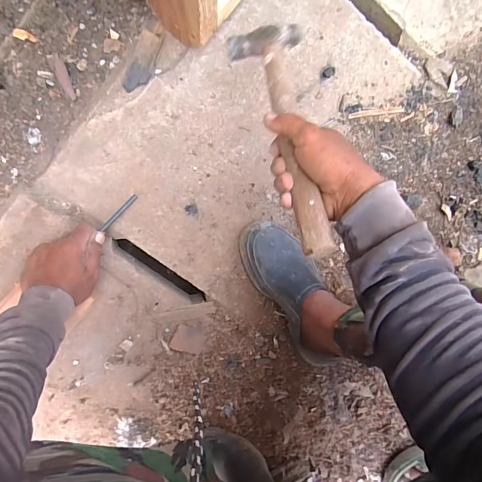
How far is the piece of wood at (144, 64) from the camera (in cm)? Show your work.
Edges: (154, 33), (130, 92)
Actual span across the view ≈ 10.4 cm
Apparent span = √((154 - 130)² + (92 - 33)²) = 64 px
Focal length ≈ 360 px
Distance = focal length · actual span / apparent span = 360 · 10.4 / 64 = 58.5 cm
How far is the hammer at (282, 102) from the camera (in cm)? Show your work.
Edges: (270, 24), (307, 257)
Actual span across the view ≈ 27.6 cm
Apparent span = √((307 - 270)² + (257 - 24)²) = 236 px
Distance = focal length · actual span / apparent span = 360 · 27.6 / 236 = 42.1 cm
